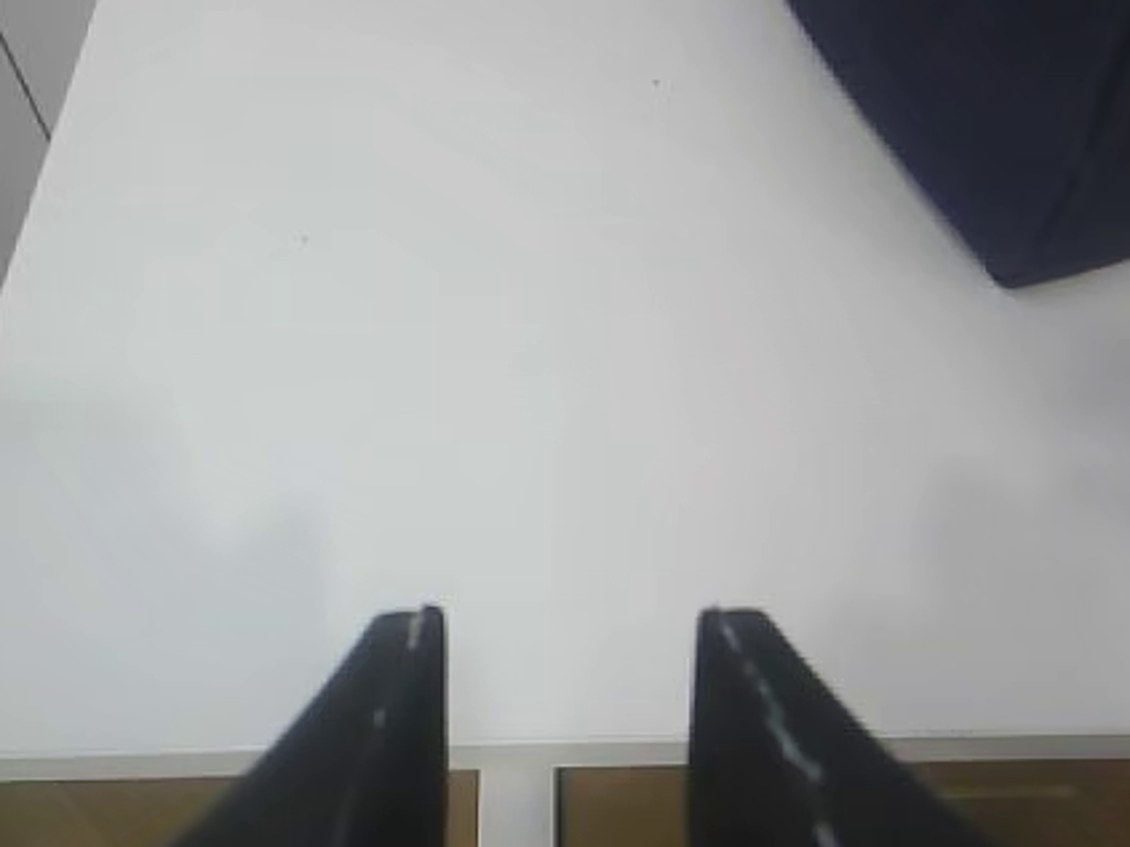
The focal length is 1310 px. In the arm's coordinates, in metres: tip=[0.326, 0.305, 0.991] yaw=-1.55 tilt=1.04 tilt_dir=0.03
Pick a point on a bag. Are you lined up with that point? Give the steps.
Bag: pixel (1107, 1)
Going straight down, the gripper lands: below the picture
Gap right in the picture: about 0.136 m
Gap up in the picture: about 0.235 m
Picture right, in the arm's axes = (cos(yaw), sin(yaw)) = (cos(-1.55), sin(-1.55)) = (0.021, -1.000)
Picture up, in the arm's axes = (-sin(yaw), cos(yaw)) = (1.000, 0.021)
Move = gap right * picture right + gap up * picture up = 0.136 * (0.021, -1.000) + 0.235 * (1.000, 0.021) = (0.238, -0.131) m
Goal = tip + move = (0.326, 0.305) + (0.238, -0.131) = (0.564, 0.174) m
Distance to move = sqrt(0.238^2 + (-0.131)^2) = 0.272 m
Lined up (within 0.02 m)? 0.272 >= 0.02, so no
